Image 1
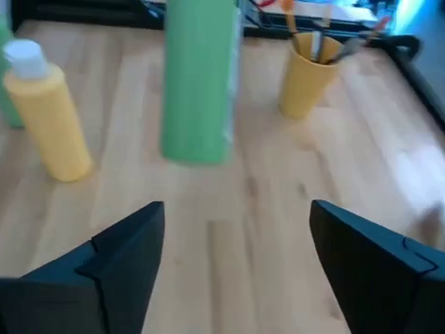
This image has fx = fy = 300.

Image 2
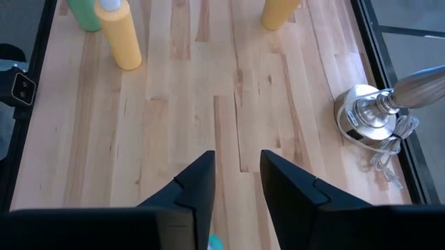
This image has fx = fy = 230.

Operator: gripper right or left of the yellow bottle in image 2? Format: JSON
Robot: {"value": "right"}
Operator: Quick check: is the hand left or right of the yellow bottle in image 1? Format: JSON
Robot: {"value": "right"}
